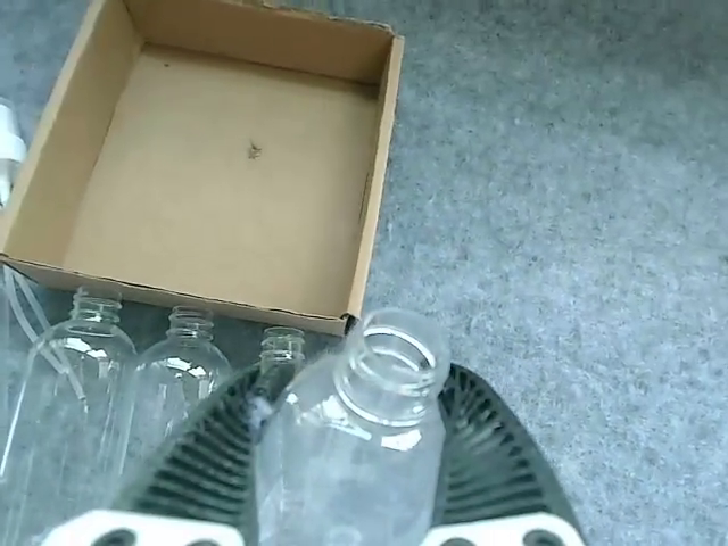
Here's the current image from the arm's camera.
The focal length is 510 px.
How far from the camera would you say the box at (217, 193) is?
26.9 cm.
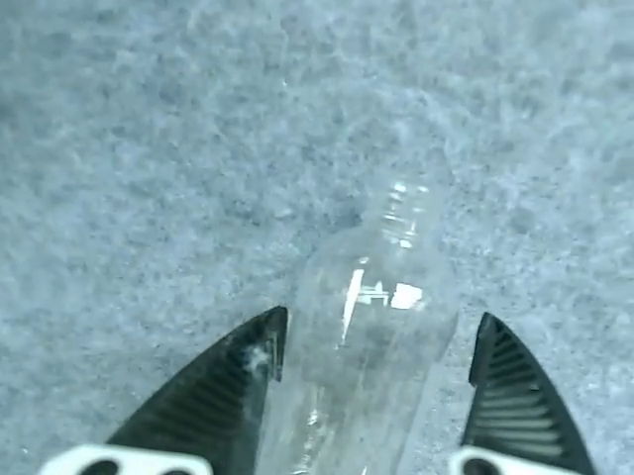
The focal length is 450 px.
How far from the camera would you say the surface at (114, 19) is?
11.4 cm.
